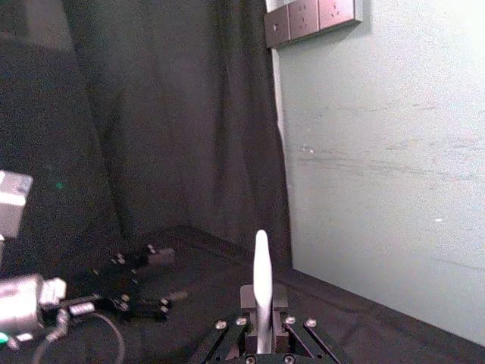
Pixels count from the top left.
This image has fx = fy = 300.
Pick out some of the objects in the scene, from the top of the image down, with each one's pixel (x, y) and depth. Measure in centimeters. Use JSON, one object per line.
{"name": "wall power socket", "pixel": [304, 17], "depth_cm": 70.7}
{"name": "black curtain", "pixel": [180, 94], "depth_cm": 78.1}

